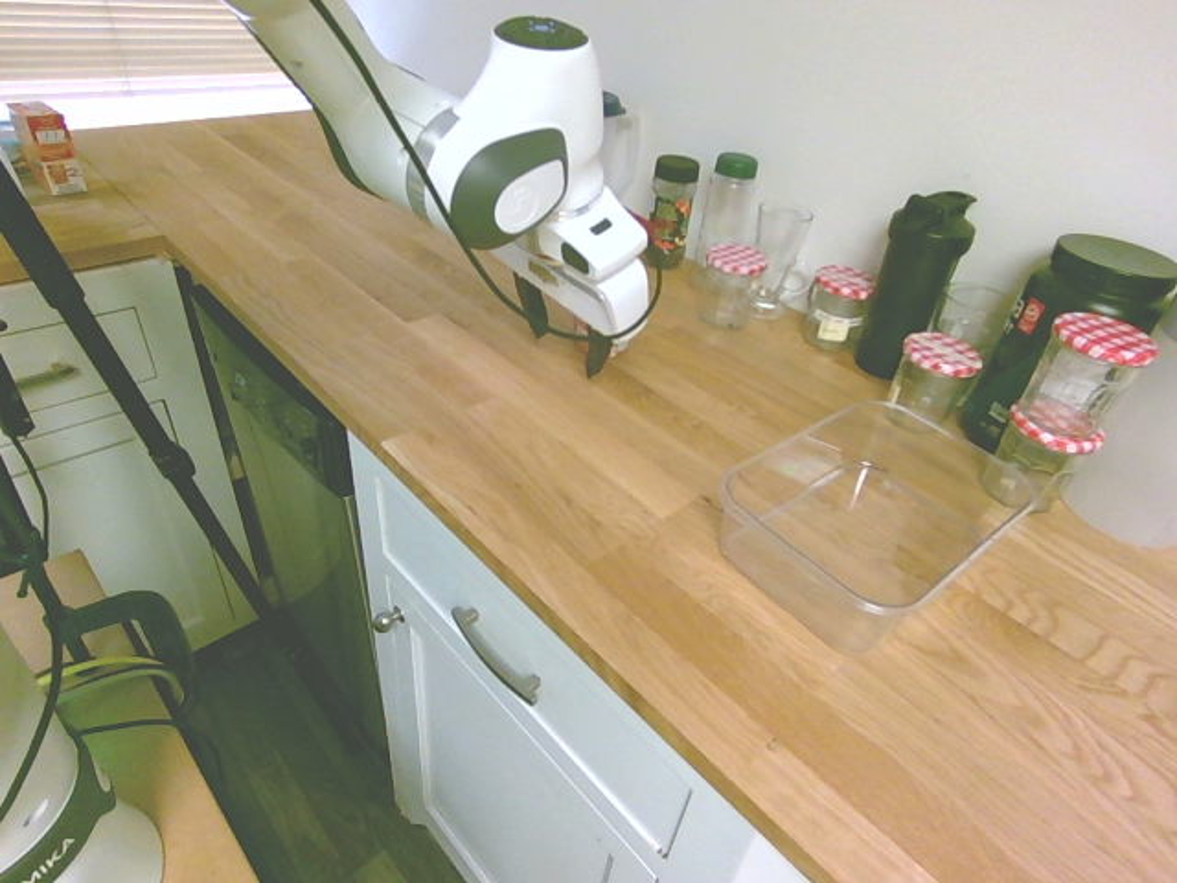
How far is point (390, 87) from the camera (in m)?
0.521
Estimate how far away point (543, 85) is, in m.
0.499
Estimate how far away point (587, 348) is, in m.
0.724
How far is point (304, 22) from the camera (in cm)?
44.7
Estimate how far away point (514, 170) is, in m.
0.490
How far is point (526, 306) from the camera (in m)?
0.769
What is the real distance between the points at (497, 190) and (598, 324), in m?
0.199
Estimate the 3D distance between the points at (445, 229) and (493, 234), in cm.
3.4
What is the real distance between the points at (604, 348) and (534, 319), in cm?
9.9
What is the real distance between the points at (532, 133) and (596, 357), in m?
0.265
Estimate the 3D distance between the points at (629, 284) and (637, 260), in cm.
2.3
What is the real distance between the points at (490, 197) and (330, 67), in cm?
13.6
